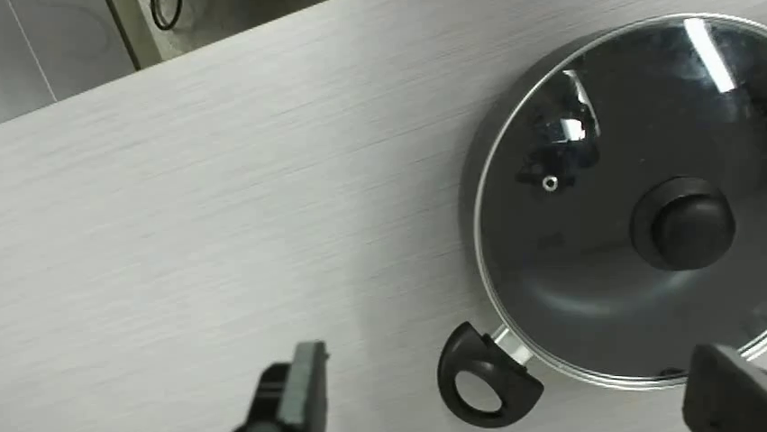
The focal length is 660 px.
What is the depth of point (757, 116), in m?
0.419
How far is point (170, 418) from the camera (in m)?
0.634
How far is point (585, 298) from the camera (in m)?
0.482
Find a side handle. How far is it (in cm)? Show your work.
Pixel: (517, 393)
Endpoints: (454, 414), (506, 353)
Size in the image = sqrt((506 - 454)^2 + (414 - 353)^2) = 80 px
Real size ≈ 6.2 cm
Depth = focal length * real size / size in the image = 660 * 6.2 / 80 = 51.1 cm
